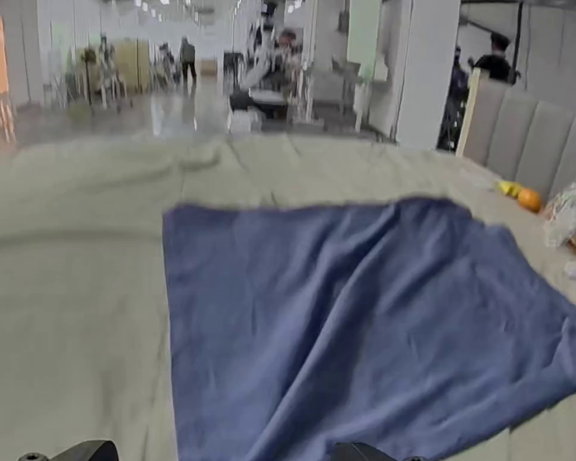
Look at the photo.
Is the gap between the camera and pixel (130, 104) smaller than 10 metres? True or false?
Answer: True
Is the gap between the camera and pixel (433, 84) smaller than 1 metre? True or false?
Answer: False
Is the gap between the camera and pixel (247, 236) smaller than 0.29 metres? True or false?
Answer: False
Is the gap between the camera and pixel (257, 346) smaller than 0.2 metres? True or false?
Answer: False
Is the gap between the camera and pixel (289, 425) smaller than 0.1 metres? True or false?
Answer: False
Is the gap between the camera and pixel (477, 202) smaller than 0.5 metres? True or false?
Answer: False
